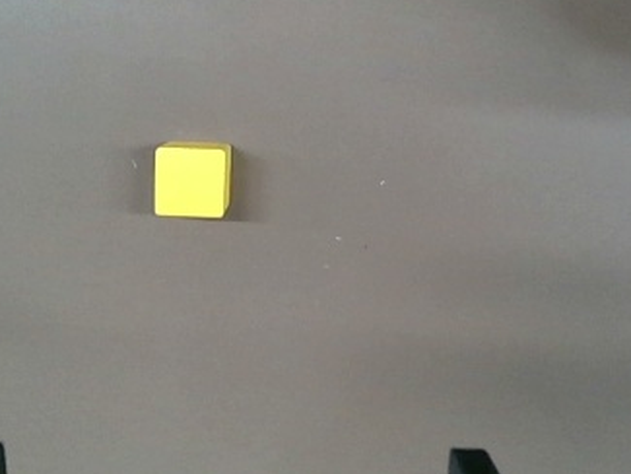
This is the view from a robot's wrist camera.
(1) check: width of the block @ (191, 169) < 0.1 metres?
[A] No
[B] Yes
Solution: B
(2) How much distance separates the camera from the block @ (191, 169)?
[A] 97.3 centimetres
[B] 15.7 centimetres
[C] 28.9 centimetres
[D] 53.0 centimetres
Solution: D
